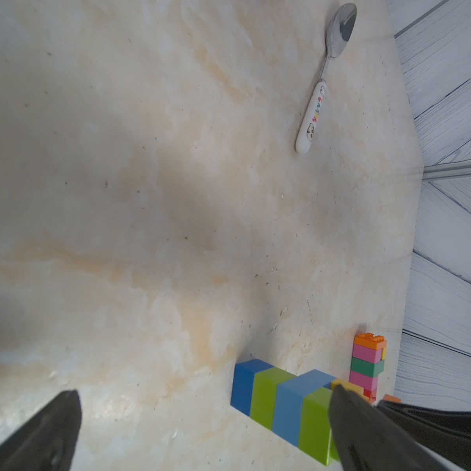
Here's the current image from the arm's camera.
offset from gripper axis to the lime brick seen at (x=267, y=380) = 5.0 cm right, then 8.0 cm down
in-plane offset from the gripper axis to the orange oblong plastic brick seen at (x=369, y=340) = 26.0 cm right, then 21.0 cm down
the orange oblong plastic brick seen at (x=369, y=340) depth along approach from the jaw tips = 23.9 cm
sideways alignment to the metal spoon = 15.0 cm right
